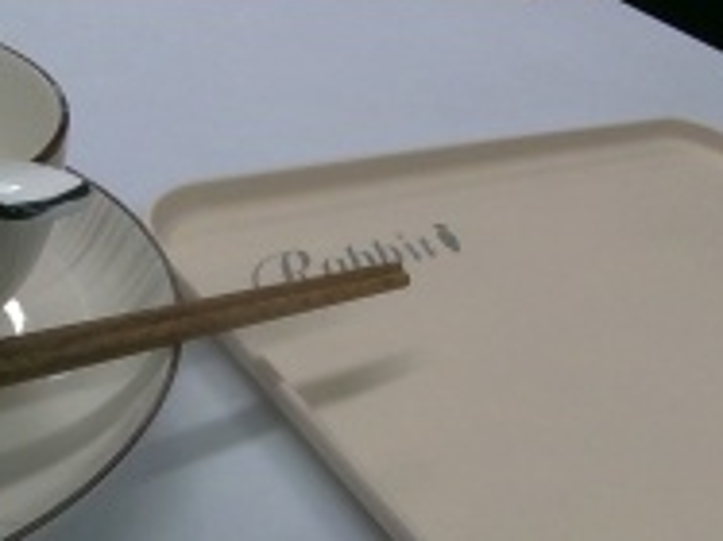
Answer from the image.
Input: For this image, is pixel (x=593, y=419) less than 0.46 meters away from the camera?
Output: yes
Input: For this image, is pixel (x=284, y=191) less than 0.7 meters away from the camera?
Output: yes
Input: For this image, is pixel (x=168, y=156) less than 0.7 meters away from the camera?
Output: yes
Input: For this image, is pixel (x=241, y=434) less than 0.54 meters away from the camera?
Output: yes
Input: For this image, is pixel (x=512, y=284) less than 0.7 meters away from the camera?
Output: yes
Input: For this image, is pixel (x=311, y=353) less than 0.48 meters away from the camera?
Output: yes
